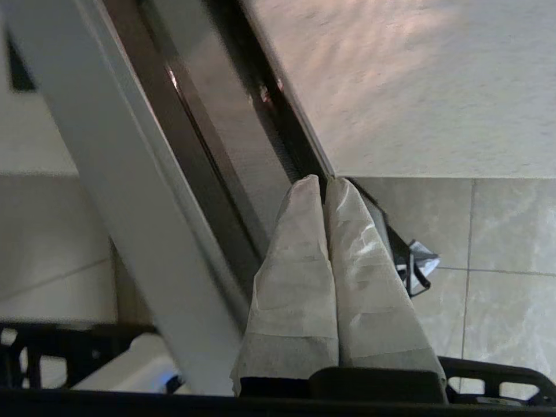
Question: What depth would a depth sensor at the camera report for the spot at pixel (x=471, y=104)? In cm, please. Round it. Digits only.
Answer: 31

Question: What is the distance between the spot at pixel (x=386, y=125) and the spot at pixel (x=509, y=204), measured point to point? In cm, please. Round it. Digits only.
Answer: 88

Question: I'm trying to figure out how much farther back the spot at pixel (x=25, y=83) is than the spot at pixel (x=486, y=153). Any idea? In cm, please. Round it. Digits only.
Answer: 12

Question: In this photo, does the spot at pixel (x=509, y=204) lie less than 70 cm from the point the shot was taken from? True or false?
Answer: False

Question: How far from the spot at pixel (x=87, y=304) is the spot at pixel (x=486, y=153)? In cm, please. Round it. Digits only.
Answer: 119

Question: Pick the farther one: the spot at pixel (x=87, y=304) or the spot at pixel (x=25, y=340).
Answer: spot at pixel (x=87, y=304)

